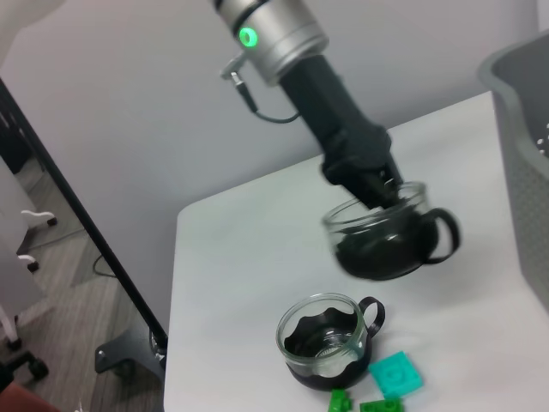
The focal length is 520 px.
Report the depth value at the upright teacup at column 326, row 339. The z-distance from the camera to the upright teacup at column 326, row 339 is 452 millimetres.
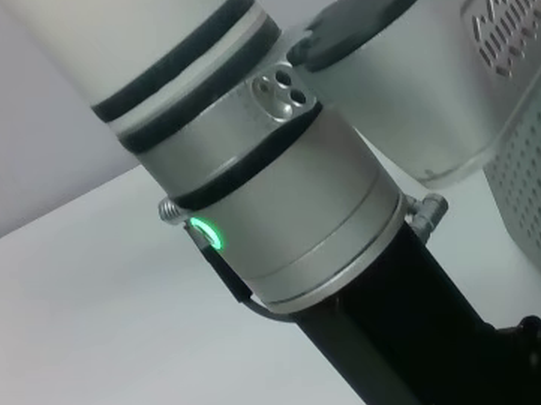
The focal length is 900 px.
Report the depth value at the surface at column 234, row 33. The z-distance from the camera to the surface at column 234, row 33 is 245 millimetres.
